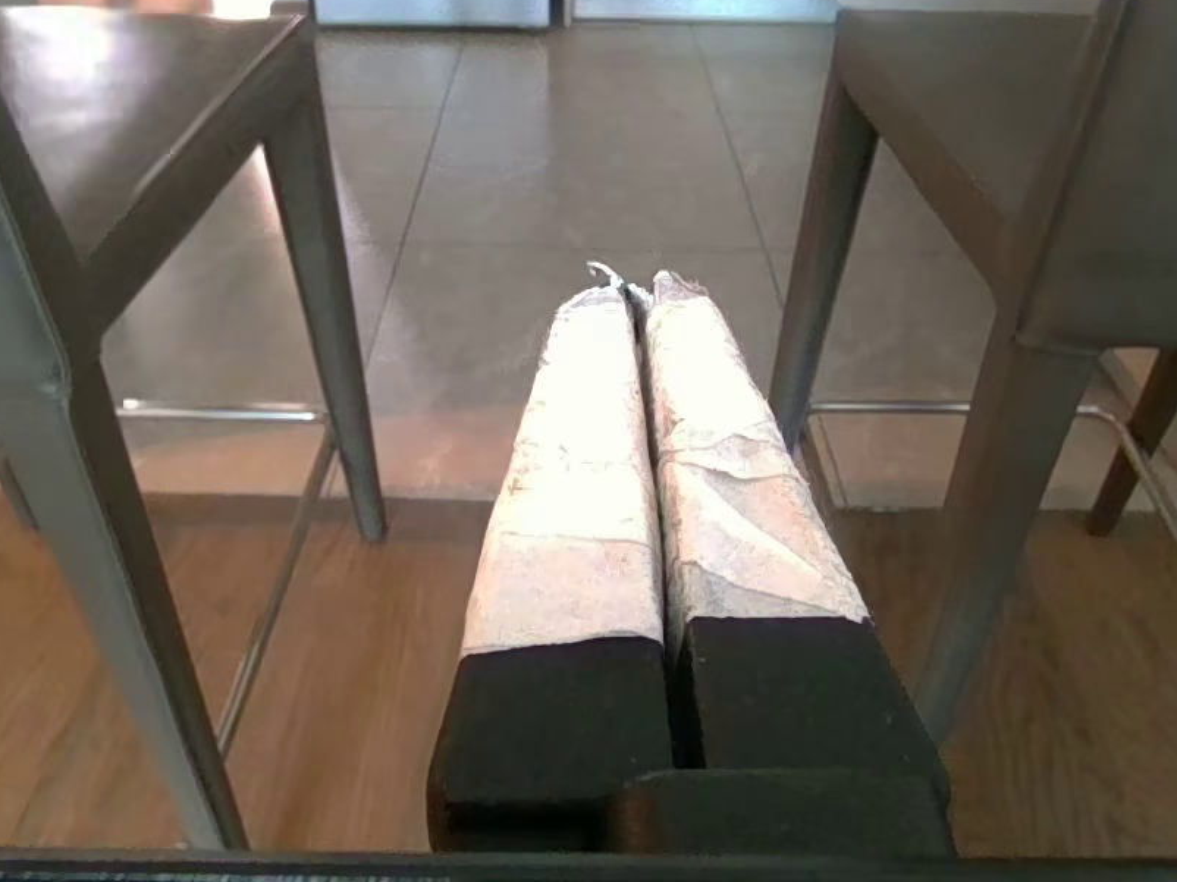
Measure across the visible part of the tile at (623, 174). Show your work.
Actual size ≈ 57.2 cm
Endpoints: (427, 171), (738, 177)
Size in pixels = √((738 - 427)² + (177 - 171)²) = 311 px
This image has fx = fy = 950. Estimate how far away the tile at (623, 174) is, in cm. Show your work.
Distance from the camera = focal length · actual size / size in pixels = 950 · 57.2 / 311 = 174.7 cm
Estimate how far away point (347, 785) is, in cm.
83.0
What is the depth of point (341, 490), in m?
1.09
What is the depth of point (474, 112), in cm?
195.8
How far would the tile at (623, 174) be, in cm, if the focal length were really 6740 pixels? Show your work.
Distance from the camera = focal length · actual size / size in pixels = 6740 · 57.2 / 311 = 1239.6 cm
